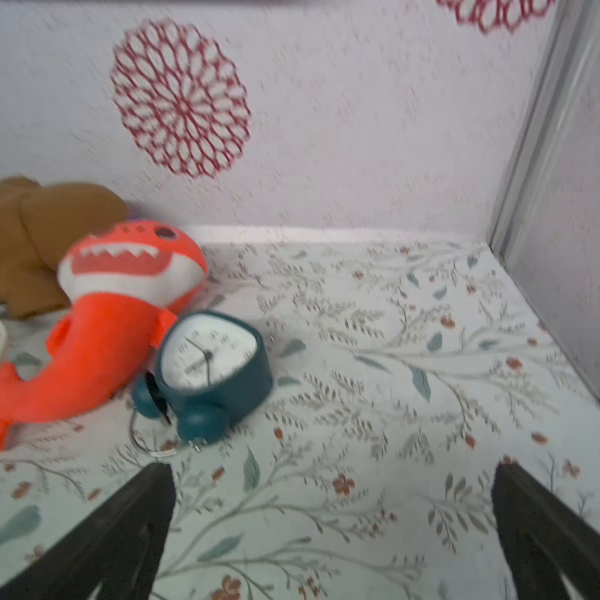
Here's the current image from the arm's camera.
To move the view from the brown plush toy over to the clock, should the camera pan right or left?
Right.
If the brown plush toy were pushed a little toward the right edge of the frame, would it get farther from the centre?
No.
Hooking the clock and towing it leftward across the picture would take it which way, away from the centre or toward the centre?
Away from the centre.
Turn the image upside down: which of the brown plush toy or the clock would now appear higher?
The clock.
